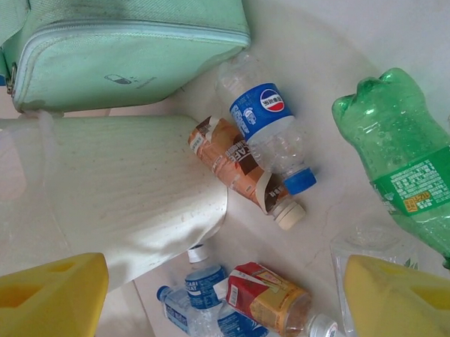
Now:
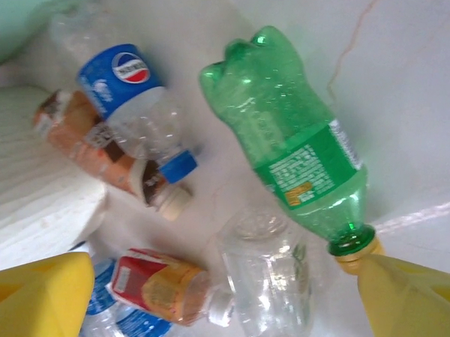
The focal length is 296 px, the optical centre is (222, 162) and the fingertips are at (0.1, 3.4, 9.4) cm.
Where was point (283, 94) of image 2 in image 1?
[406, 119]
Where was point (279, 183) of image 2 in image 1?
[399, 191]
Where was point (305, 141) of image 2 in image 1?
[425, 157]
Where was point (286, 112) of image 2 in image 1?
[408, 133]
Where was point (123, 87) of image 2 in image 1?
[265, 114]
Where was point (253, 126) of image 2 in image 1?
[377, 144]
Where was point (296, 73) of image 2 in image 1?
[419, 104]
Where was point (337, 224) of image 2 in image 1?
out of view
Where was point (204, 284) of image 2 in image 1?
[305, 306]
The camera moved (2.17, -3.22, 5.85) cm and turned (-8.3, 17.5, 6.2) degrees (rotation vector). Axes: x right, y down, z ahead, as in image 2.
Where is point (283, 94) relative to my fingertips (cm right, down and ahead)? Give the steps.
Same point in image 1: (406, 119)
Lens distortion: small
Without the rotation = (406, 119) rotated by (8.3, -17.5, -6.2) degrees = (295, 69)
Disparity in y = 69 - 94 = -25 px
Pixels from centre = 69 - 162 = -93 px
Depth = (focal length × move down - pixels from centre × move ahead) / disparity = (296 × (-3.22) - (-93) × 5.85) / (-25) = (-953.12 - (-544.05)) / (-25) = -409.07 / (-25) = 16.4 cm
Right of the camera = (x - centre x) × depth / focal length = (283 - 222) × 16.4 / 296 = 3.4 cm
Down from the camera = (y - centre y) × depth / focal length = (94 - 162) × 16.4 / 296 = -3.8 cm
Offset = (right, down, depth) - fingertips = (3.4, -3.8, 16.4) - (0.1, 3.4, 9.4) = (3.3, -7.2, 7.0) cm
Between the fingers? no
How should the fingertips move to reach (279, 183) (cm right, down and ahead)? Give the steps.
Same point in image 1: (399, 191)
Lens distortion: small
Without the rotation = (399, 191) rotated by (8.3, -17.5, -6.2) degrees = (292, 134)
Disparity in y = 134 - 183 = -49 px
Pixels from centre = 134 - 162 = -28 px
Depth = (focal length × move down - pixels from centre × move ahead) / disparity = (296 × (-3.22) - (-28) × 5.85) / (-49) = (-953.12 - (-163.8)) / (-49) = -789.32 / (-49) = 16.1 cm
Right of the camera = (x - centre x) × depth / focal length = (279 - 222) × 16.1 / 296 = 3.1 cm
Down from the camera = (y - centre y) × depth / focal length = (183 - 162) × 16.1 / 296 = 1.1 cm
Offset = (right, down, depth) - fingertips = (3.1, 1.1, 16.1) - (0.1, 3.4, 9.4) = (3.0, -2.3, 6.7) cm
Between the fingers? no
